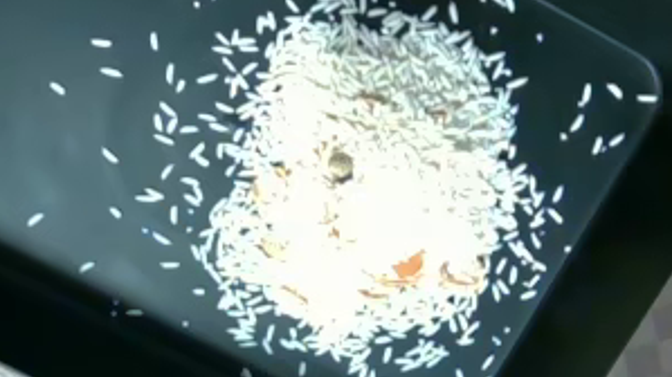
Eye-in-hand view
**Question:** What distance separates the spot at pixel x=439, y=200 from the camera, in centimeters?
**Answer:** The depth is 25.0 centimeters.

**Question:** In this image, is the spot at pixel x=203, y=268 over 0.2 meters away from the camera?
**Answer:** yes

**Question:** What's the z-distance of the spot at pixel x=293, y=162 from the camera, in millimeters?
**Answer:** I'd say 245 millimeters.

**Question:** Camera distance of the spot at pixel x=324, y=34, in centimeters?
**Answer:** I'd say 24.0 centimeters.

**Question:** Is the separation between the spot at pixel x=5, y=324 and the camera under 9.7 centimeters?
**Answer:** no

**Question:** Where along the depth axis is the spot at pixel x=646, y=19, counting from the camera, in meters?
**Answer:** Depth: 0.232 meters.

